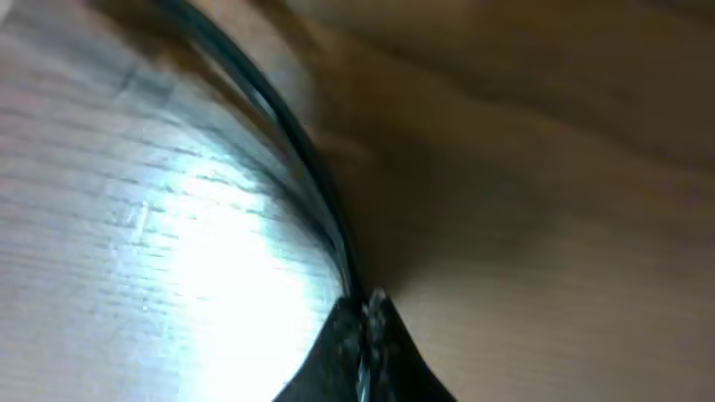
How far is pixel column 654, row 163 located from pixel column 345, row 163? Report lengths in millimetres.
76 millimetres
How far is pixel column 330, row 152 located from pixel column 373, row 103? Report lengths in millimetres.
15 millimetres
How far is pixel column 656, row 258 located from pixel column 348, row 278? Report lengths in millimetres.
85 millimetres
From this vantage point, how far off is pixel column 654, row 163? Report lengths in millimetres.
89 millimetres
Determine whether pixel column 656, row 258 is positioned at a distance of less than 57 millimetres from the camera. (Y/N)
N
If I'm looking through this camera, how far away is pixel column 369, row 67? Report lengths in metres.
0.080 metres
